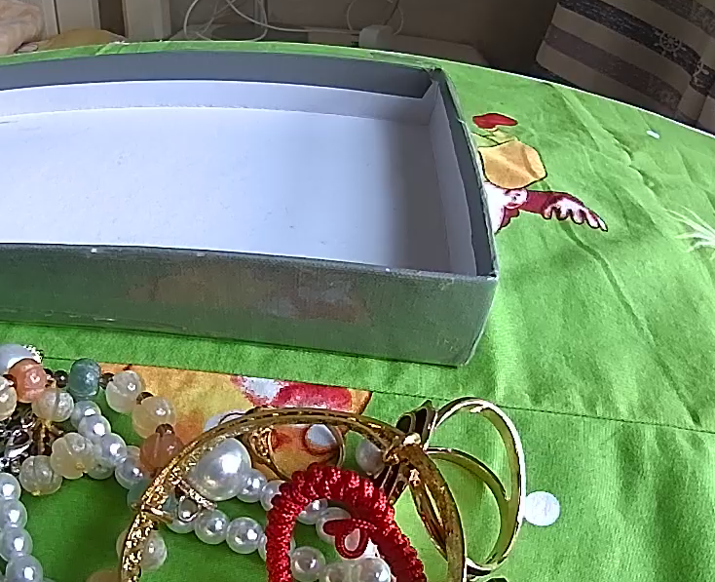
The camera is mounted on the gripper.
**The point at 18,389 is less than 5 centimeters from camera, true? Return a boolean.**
False

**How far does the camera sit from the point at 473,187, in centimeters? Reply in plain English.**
The estimated depth of the point at 473,187 from the camera is 19 centimeters.

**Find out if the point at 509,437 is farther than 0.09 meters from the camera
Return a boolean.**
True

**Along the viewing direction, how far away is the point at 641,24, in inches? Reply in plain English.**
Looking through the camera, the point at 641,24 is about 25 inches away.

